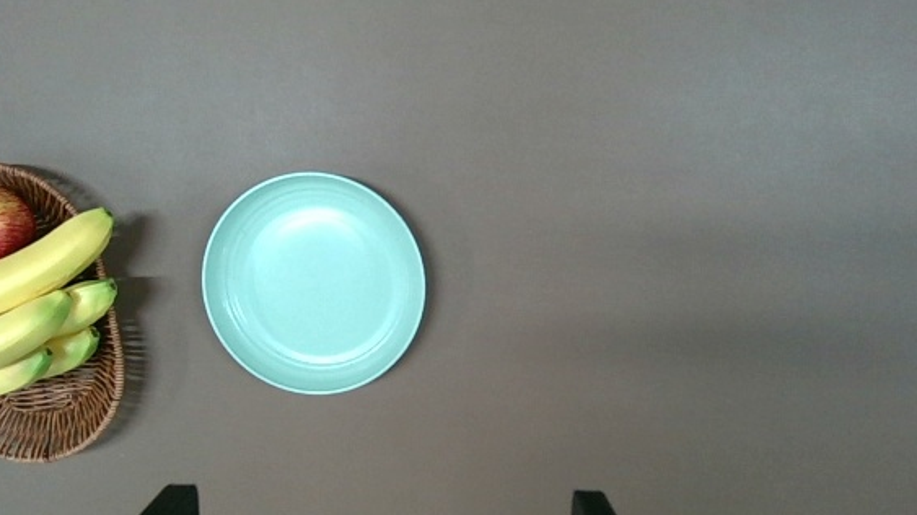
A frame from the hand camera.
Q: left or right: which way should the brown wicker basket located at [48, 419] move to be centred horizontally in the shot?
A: right
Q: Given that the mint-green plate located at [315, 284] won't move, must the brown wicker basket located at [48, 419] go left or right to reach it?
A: right
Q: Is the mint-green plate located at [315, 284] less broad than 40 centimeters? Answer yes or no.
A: yes
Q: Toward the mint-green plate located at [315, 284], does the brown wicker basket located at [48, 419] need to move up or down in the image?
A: up
